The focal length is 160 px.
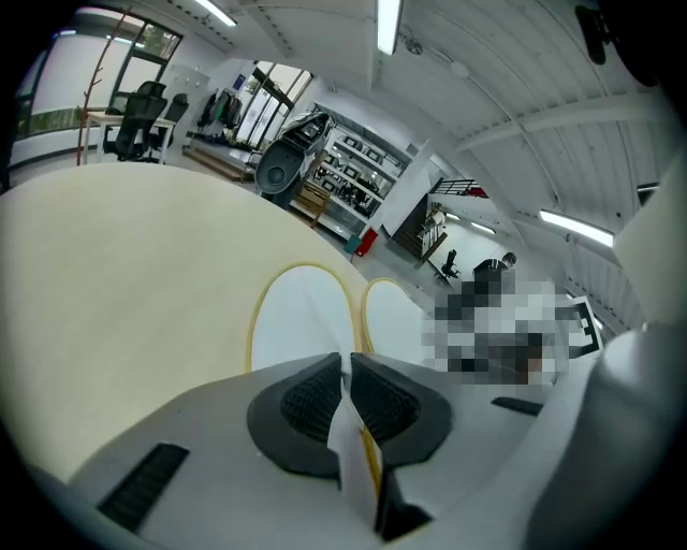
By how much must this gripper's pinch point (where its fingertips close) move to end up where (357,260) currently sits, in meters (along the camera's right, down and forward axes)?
(0.214, -0.257, 2.611)

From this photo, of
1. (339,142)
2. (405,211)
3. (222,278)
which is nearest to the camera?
(222,278)

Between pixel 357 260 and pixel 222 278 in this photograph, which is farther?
pixel 357 260

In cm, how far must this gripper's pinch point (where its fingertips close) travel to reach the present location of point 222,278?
23.2

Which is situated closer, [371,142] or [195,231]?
[195,231]

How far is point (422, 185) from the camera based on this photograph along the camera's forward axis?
14.029 ft

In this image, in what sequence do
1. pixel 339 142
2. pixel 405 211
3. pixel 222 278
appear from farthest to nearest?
pixel 405 211 > pixel 339 142 > pixel 222 278

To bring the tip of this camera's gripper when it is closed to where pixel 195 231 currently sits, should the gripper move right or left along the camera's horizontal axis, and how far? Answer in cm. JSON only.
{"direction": "left", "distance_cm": 29.2}

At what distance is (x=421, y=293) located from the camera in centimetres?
336.6

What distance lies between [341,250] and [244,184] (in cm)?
223.8

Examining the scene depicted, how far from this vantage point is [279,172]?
1105mm

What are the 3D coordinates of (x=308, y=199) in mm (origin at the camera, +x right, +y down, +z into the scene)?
(-543, -1100, 2288)

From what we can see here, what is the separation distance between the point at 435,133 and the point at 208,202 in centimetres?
365.0

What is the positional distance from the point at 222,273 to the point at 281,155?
127.6cm

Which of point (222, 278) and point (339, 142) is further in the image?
point (339, 142)

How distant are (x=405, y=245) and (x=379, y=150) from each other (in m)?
3.610

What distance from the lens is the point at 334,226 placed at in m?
2.830

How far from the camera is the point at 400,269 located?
3767 millimetres

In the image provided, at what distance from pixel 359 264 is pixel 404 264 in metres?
2.042

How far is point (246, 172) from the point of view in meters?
2.572

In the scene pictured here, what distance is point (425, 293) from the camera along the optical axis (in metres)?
3.505

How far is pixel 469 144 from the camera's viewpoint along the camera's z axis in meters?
1.824

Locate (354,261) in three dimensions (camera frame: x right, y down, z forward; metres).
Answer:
(0.160, -0.177, 2.597)

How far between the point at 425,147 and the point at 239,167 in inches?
141.44

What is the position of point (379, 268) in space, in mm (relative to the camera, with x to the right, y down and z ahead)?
(655, -86, 3035)

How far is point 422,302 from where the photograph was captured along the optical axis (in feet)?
9.976
